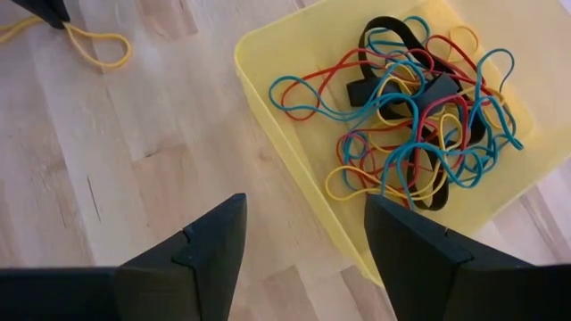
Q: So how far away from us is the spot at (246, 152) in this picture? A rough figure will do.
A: The camera is separated from the spot at (246, 152) by 24 cm.
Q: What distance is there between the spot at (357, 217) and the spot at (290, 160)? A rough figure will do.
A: Measured in 3D, the distance from the spot at (357, 217) to the spot at (290, 160) is 7 cm.
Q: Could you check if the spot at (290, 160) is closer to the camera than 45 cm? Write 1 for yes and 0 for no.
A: 1
